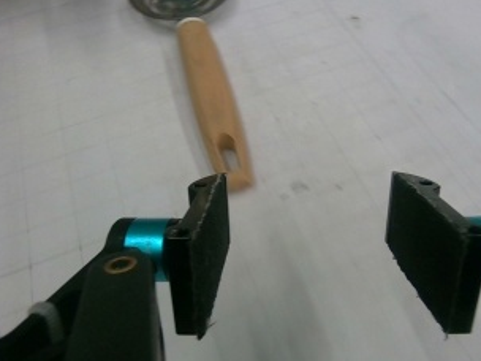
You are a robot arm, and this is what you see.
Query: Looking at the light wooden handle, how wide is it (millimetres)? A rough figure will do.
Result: 24 millimetres
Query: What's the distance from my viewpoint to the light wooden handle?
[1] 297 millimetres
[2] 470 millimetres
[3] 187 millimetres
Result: [3] 187 millimetres
